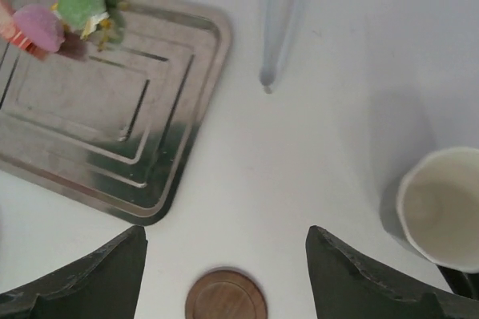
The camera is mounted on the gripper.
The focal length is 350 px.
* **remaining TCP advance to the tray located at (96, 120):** 10.0 in
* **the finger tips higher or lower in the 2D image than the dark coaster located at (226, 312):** higher
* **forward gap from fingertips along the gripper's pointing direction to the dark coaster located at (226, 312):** 2.0 in
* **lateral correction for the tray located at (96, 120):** left
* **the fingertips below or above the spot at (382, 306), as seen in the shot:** above
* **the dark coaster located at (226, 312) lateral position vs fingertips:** 0.1 in left
